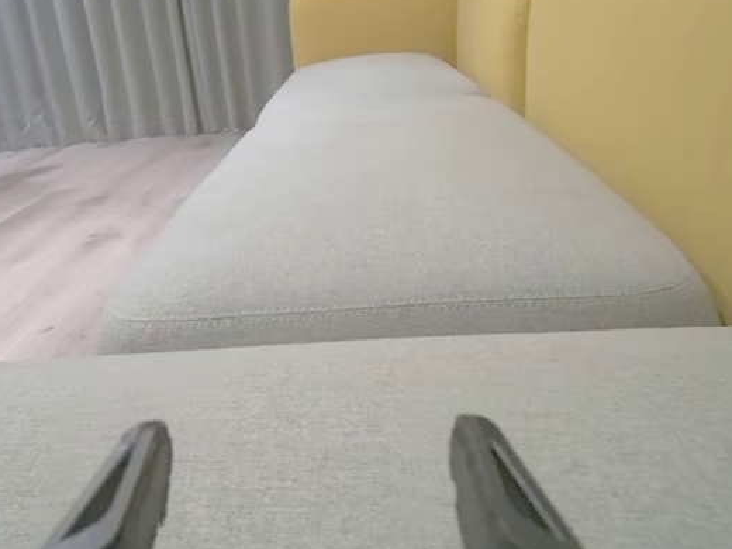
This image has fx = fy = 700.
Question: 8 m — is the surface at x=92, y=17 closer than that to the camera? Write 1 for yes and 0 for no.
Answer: 1

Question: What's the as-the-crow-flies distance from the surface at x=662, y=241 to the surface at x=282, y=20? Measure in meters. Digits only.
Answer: 3.20

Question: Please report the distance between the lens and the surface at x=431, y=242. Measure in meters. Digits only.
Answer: 0.65

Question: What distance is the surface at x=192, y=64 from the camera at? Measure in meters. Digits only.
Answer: 3.61

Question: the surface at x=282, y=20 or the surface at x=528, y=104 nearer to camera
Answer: surface at x=528, y=104

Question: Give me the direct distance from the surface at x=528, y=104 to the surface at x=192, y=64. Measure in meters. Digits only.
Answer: 2.52

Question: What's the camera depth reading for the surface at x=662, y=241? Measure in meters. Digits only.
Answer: 0.67

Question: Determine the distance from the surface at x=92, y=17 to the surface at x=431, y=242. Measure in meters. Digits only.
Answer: 3.44

